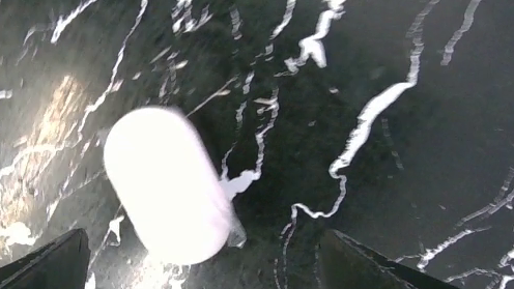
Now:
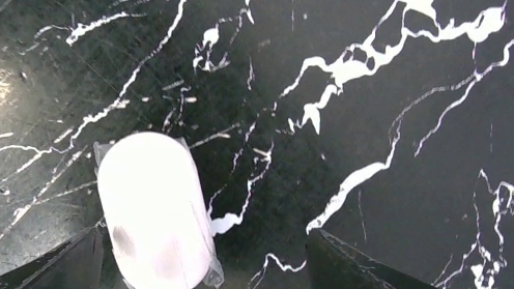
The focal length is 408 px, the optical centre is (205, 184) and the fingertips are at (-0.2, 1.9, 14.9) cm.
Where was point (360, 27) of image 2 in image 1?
out of view
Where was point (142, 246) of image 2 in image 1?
[159, 222]
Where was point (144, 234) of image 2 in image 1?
[160, 210]
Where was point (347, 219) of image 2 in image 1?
[375, 151]
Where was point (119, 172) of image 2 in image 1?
[122, 157]
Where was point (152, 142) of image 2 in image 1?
[146, 118]
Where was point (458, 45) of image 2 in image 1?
out of view
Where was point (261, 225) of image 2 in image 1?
[281, 176]
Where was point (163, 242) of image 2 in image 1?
[179, 215]
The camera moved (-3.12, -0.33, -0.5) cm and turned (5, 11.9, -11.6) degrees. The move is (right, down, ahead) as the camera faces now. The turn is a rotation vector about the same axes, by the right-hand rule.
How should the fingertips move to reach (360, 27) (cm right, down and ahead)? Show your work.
Match in image 1: out of view, so can't triangulate
Depth ≈ 18.2 cm
Right of the camera = (x − centre x) × depth ÷ focal length = (360 − 205) × 18.2 ÷ 408 = 6.9 cm
Down from the camera = (y − centre y) × depth ÷ focal length = (27 − 184) × 18.2 ÷ 408 = -7.0 cm
Offset = (right, down, depth) − fingertips = (6.9, -7.0, 18.2) − (-0.2, 1.9, 14.9) = (7.1, -8.9, 3.3) cm
Between the fingers? no
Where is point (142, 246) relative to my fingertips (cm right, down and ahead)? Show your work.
Match in image 1: (159, 222)
Lens distortion: small
Without the rotation = (159, 222) rotated by (-5, -11.9, 11.6) degrees = (58, 241)
Parallax in x = 58 − 142 = -84 px
Pixels from centre = 58 − 205 = -147 px
Depth = (focal length × move right − pixels from centre × move ahead) ÷ parallax = (408 × (-3.12) − (-147) × (-0.5)) ÷ (-84) = (-1272.96 − 73.5) ÷ (-84) = -1346.46 ÷ (-84) = 16.0 cm
Right of the camera = (x − centre x) × depth ÷ focal length = (142 − 205) × 16.0 ÷ 408 = -2.5 cm
Down from the camera = (y − centre y) × depth ÷ focal length = (246 − 184) × 16.0 ÷ 408 = 2.4 cm
Offset = (right, down, depth) − fingertips = (-2.5, 2.4, 16.0) − (-0.2, 1.9, 14.9) = (-2.3, 0.5, 1.1) cm
Between the fingers? maybe
